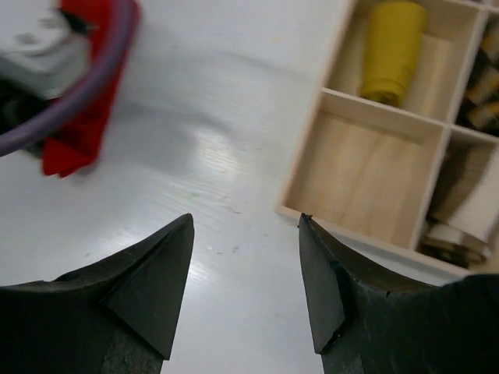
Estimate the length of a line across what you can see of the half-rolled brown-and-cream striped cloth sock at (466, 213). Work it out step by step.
Real size ≈ 9.9 cm
Endpoints: (453, 263), (484, 146)
Size in the image = sqrt((484 - 453)^2 + (263 - 146)^2) = 121 px
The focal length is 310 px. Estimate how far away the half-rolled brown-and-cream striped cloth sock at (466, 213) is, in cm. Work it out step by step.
Distance = focal length * real size / size in the image = 310 * 9.9 / 121 = 25.4 cm
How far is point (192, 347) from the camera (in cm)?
29.4
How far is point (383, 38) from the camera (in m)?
0.266
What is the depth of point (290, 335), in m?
0.287
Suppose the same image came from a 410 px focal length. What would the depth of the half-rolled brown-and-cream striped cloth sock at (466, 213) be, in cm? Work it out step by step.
Distance = focal length * real size / size in the image = 410 * 9.9 / 121 = 33.5 cm
